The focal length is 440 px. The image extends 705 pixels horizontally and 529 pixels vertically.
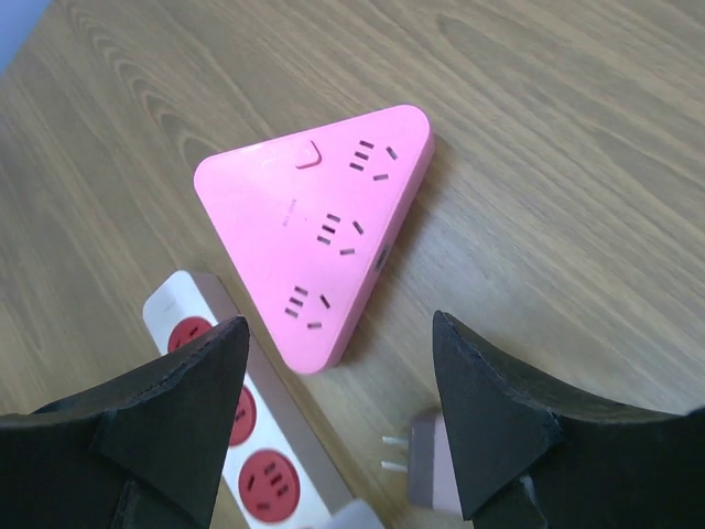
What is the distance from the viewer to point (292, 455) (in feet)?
0.737

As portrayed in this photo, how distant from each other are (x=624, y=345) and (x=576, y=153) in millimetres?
96

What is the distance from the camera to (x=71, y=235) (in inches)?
14.19

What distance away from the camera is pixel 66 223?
1.198ft

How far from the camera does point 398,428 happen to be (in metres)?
0.233

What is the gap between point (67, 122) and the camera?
38.3 cm

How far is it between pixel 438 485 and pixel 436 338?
0.096m

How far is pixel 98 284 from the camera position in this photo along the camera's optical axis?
33.9cm

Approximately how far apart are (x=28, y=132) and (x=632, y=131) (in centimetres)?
48.9

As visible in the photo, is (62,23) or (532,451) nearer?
(532,451)

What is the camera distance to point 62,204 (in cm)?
37.1

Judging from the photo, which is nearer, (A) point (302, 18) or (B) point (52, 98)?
(A) point (302, 18)

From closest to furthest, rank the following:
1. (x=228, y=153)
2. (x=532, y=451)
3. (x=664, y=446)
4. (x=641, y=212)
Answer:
(x=664, y=446) → (x=532, y=451) → (x=641, y=212) → (x=228, y=153)

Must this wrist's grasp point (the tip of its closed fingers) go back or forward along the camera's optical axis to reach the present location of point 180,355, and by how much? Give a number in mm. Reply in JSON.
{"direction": "back", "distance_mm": 43}

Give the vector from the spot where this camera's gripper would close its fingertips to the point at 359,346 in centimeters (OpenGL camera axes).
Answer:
(0.8, -2.6, -9.9)

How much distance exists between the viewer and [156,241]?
321mm

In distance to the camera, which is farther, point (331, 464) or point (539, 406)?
point (331, 464)

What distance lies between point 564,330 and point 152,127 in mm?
323

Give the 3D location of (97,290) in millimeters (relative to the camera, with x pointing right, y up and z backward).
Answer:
(-202, -18, -339)

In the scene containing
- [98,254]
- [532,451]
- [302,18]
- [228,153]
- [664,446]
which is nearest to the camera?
[664,446]

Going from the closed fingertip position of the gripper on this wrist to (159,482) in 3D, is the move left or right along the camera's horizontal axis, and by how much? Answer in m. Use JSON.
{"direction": "left", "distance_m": 0.033}

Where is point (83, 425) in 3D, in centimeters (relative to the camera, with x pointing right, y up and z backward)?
(-3.9, -2.3, -6.2)

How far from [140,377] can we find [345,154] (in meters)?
0.163

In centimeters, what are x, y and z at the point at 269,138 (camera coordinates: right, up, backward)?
(-5.8, 8.7, -29.3)

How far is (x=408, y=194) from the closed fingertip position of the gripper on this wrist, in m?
0.100

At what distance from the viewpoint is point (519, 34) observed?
0.236 meters

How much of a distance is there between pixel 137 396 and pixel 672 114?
0.246m
